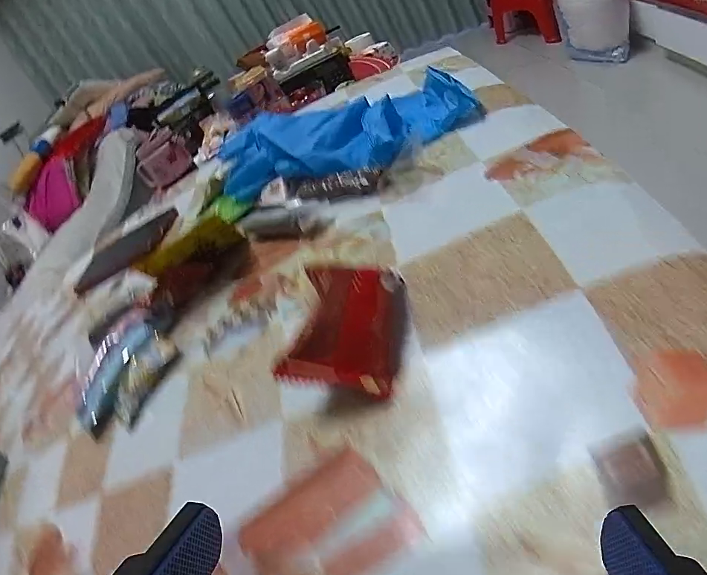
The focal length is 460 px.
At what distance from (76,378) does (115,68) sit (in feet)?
10.536

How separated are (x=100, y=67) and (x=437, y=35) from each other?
231.5 centimetres

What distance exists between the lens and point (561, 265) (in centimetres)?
17.1

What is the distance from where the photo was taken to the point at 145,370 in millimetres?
253

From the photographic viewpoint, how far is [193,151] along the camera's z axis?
1024mm

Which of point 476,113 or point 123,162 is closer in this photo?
point 476,113

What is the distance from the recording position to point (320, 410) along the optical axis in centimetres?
17.8

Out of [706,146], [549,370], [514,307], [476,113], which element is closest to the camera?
[549,370]

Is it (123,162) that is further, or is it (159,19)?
(159,19)

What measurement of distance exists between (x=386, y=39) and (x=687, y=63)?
6.507 feet

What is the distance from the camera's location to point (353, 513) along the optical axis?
139mm

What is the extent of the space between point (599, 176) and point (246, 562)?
0.235 m

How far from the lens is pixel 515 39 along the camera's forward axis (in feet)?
7.226

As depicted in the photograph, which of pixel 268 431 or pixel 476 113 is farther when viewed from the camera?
pixel 476 113

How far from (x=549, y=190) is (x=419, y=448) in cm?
14.2

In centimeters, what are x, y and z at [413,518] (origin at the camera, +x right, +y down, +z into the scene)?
(1.8, 7.1, 12.8)

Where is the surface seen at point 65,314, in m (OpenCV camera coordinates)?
(-0.347, 0.015, 0.474)

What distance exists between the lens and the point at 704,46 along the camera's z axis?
1119 millimetres

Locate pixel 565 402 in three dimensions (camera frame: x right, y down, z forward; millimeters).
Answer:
(67, 35, 130)

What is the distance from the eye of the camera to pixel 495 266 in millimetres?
189

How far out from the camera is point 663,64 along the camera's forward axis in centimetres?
138.4

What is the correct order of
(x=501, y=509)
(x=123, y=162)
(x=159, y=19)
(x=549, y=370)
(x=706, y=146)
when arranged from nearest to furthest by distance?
1. (x=501, y=509)
2. (x=549, y=370)
3. (x=706, y=146)
4. (x=123, y=162)
5. (x=159, y=19)

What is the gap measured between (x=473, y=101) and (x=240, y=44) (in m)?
2.998
